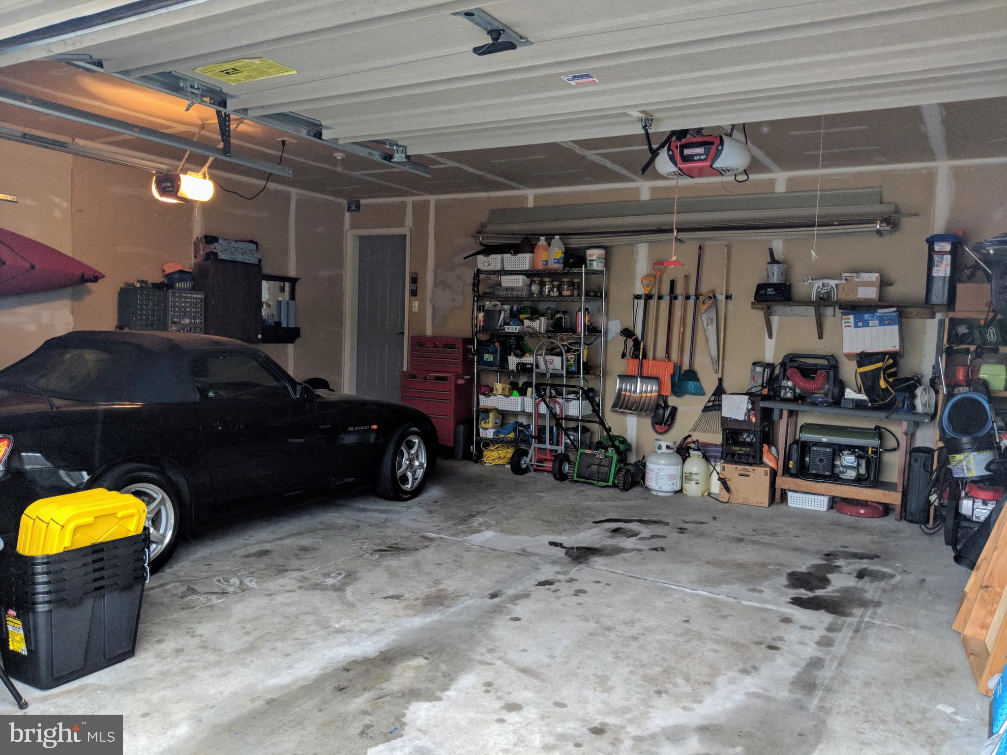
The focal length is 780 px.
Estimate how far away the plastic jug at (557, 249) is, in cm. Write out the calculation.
Endpoints: (556, 235), (555, 268)
Actual size ≈ 32.0 cm
Apparent size = √((556 − 555)² + (268 − 235)²) = 33 px
Depth = focal length × actual size / apparent size = 780 × 32.0 / 33 = 756.4 cm
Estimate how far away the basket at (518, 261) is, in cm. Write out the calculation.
Endpoints: (502, 261), (533, 261)
Actual size ≈ 30.4 cm
Apparent size = 533 − 502 = 31 px
Depth = focal length × actual size / apparent size = 780 × 30.4 / 31 = 764.9 cm
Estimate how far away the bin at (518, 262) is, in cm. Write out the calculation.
Endpoints: (502, 261), (533, 261)
Actual size ≈ 30.4 cm
Apparent size = 533 − 502 = 31 px
Depth = focal length × actual size / apparent size = 780 × 30.4 / 31 = 764.9 cm
